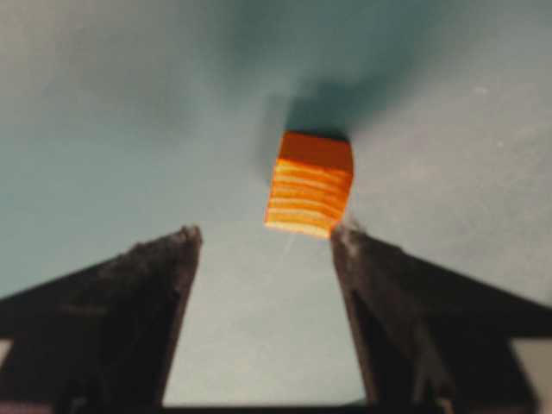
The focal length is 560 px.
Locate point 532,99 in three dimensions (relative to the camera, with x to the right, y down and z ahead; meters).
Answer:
(0.081, -0.036, 0.175)

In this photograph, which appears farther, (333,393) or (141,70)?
(333,393)

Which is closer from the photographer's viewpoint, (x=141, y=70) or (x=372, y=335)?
(x=372, y=335)

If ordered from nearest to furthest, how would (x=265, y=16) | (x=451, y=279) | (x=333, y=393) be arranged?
1. (x=451, y=279)
2. (x=265, y=16)
3. (x=333, y=393)

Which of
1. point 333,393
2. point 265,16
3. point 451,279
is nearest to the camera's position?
point 451,279

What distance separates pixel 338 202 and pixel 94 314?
0.344ft

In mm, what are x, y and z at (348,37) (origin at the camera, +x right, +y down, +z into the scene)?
(23, -53, 168)

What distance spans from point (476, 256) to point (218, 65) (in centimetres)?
11.5

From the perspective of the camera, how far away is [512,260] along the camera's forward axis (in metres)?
0.205

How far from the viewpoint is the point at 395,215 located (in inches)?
7.80

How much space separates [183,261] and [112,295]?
3.8 cm

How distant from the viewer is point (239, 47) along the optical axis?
171mm

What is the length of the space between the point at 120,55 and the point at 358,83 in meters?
0.075

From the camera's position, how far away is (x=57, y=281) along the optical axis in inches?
4.10

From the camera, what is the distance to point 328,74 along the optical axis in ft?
0.572

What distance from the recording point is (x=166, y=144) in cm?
18.8

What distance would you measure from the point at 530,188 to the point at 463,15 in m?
0.064

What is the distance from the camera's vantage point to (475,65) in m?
0.171

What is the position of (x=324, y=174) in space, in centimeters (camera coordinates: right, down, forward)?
(1.6, -1.3, 17.6)

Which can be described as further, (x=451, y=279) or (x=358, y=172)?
(x=358, y=172)

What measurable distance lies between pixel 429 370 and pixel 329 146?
10.8 cm

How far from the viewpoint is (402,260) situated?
4.65 inches

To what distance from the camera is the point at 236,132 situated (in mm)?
185
